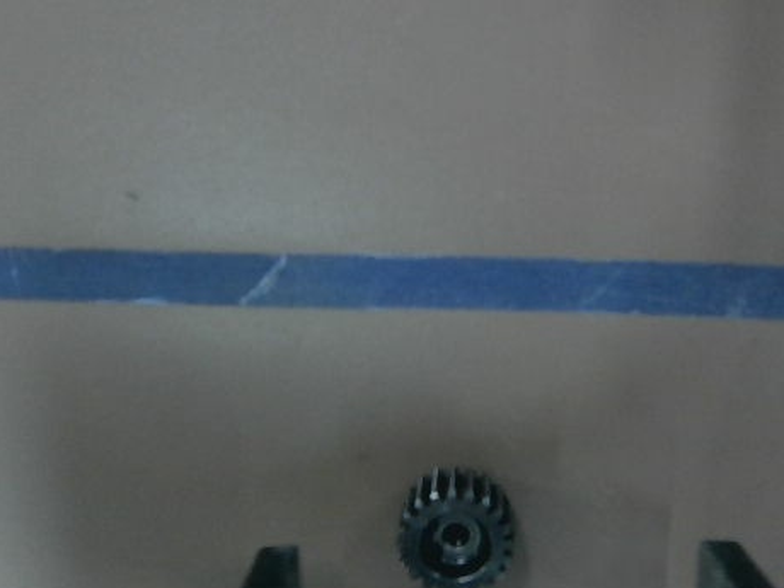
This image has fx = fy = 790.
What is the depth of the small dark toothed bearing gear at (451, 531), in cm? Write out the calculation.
True size ≈ 2.1 cm
Edge pixels: (401, 531), (513, 531)
Size in the image = 513 - 401 = 112 px
Distance = focal length × true size / size in the image = 790 × 2.1 / 112 = 14.8 cm
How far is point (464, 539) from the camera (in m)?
0.150
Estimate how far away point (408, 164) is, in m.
0.143
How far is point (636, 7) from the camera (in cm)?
13.6
